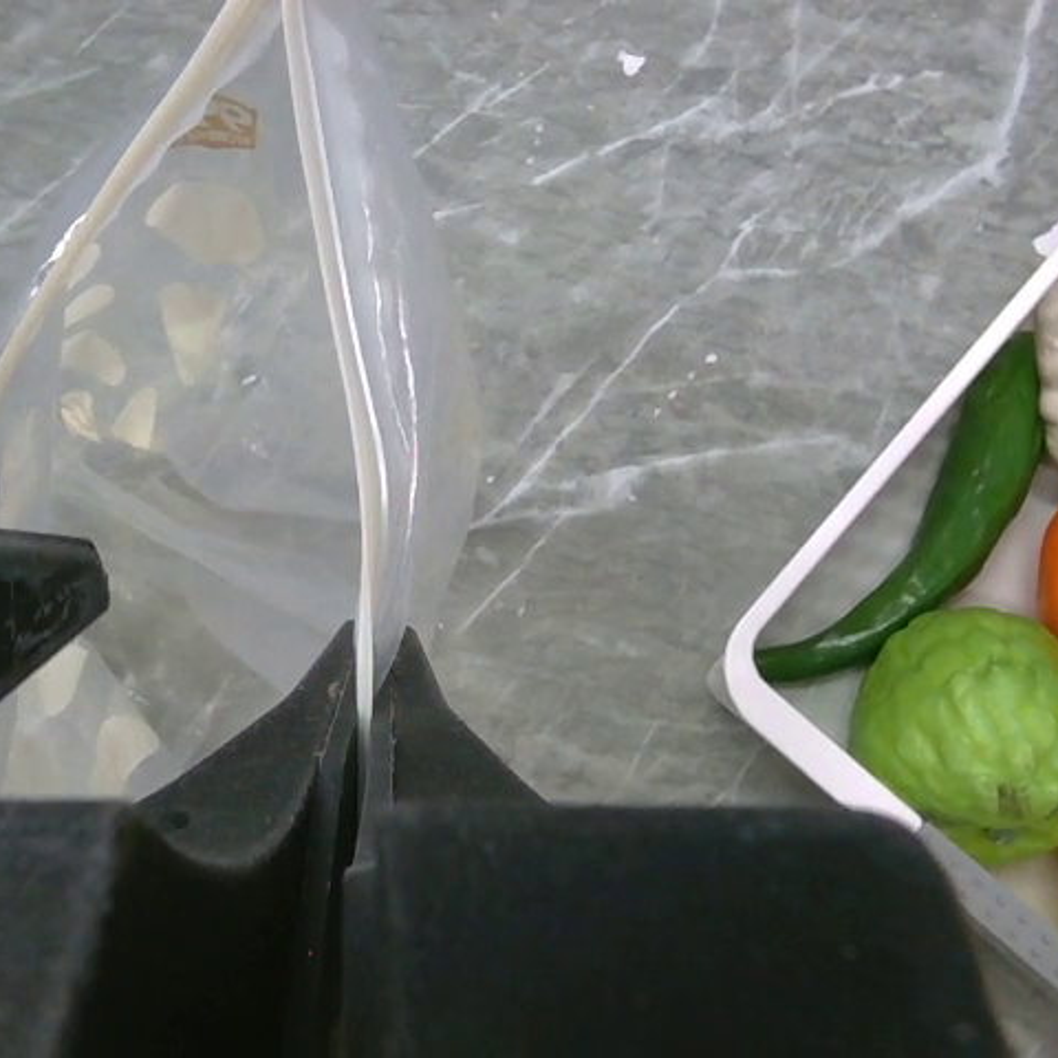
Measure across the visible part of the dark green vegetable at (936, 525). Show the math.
True size ≈ 11.8 cm
Edges: (812, 679), (1039, 399)
Size in the image = sqrt((1039 - 812)^2 + (679 - 399)^2) = 360 px
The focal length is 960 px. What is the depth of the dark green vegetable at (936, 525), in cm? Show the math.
Depth = focal length * true size / size in the image = 960 * 11.8 / 360 = 31.5 cm
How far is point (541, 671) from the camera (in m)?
0.339
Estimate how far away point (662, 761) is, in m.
0.327
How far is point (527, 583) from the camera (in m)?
0.347
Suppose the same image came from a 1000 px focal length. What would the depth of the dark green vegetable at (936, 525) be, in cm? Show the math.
Depth = focal length * true size / size in the image = 1000 * 11.8 / 360 = 32.8 cm
